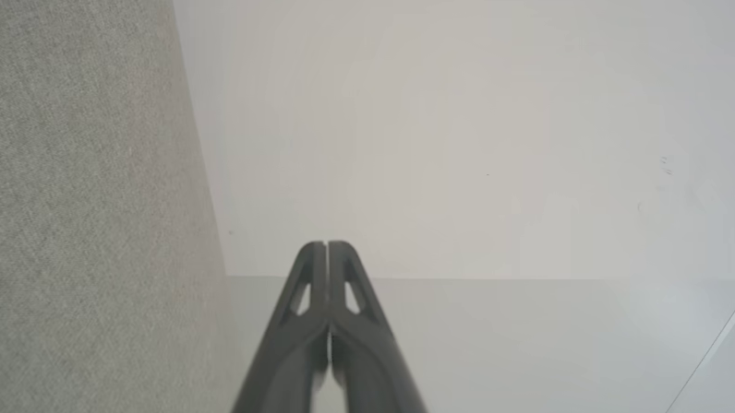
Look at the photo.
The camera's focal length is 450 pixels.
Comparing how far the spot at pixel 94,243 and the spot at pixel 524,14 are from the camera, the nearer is the spot at pixel 94,243.
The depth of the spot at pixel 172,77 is 32.6 cm.
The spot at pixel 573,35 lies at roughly 50.6 cm from the camera.
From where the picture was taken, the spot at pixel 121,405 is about 25.3 cm away.
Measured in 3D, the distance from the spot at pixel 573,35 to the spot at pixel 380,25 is 21.6 cm.
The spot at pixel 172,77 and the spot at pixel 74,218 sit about 16.3 cm from each other.
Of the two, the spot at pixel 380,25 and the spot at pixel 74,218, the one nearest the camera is the spot at pixel 74,218.
